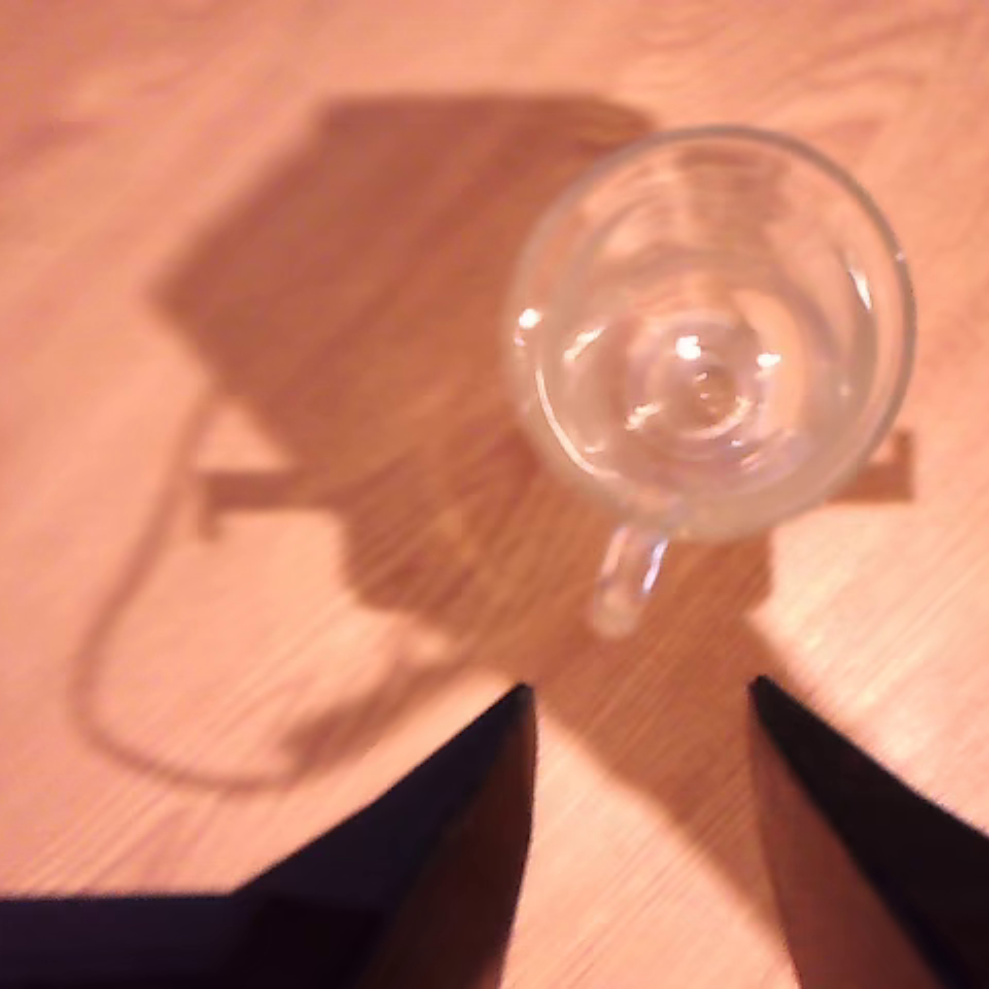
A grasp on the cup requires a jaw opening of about 0.112 m.
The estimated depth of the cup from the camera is 0.254 m.
